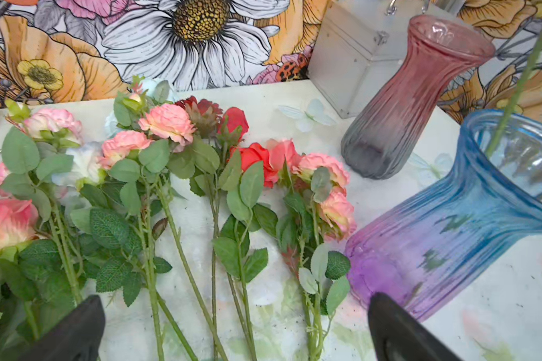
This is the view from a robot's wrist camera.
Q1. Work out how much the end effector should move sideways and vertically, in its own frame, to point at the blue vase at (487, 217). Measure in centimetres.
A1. right 17.5 cm; down 3.3 cm

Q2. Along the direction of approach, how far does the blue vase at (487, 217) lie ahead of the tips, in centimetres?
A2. 9.0 cm

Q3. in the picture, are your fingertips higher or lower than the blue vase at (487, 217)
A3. lower

